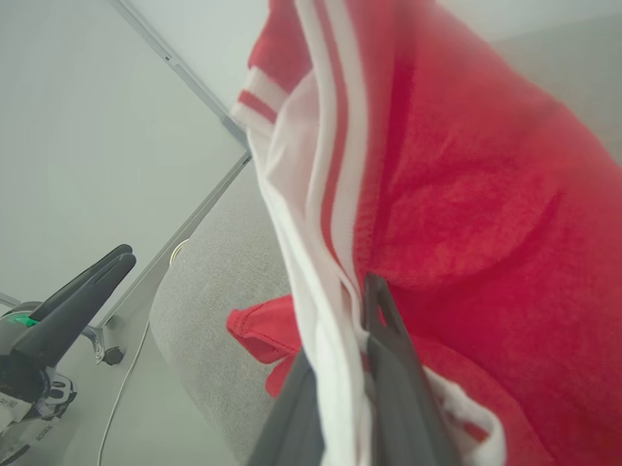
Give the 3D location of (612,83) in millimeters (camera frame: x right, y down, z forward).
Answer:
(220, -111, 211)

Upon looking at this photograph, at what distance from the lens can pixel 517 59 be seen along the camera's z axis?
310mm

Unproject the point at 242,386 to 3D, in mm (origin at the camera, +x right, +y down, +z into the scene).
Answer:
(-58, 130, 272)

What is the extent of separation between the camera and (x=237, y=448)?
0.809 ft

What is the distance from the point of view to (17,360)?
221mm

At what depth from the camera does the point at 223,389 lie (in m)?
0.288

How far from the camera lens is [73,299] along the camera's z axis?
0.243 meters

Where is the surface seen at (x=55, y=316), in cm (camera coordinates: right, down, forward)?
(-17.7, 5.9, 23.6)

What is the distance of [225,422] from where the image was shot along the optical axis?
0.270 metres

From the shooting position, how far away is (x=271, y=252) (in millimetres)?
361

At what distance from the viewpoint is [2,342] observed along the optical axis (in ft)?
0.734

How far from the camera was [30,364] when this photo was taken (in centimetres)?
22.6
